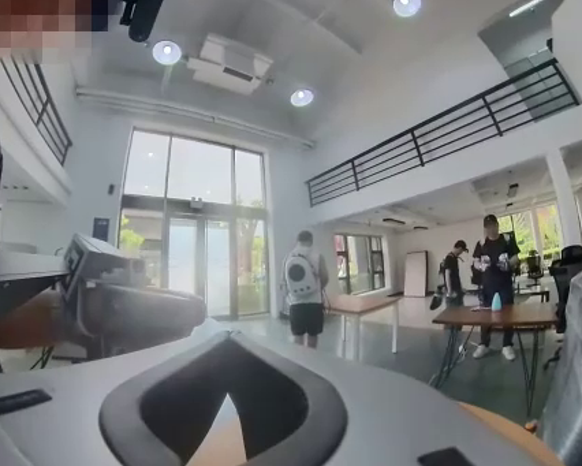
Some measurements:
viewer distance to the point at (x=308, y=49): 4.6m
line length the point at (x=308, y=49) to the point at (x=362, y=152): 3.1m
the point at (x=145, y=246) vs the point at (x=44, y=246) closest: the point at (x=44, y=246)
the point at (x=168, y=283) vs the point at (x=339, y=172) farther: the point at (x=339, y=172)
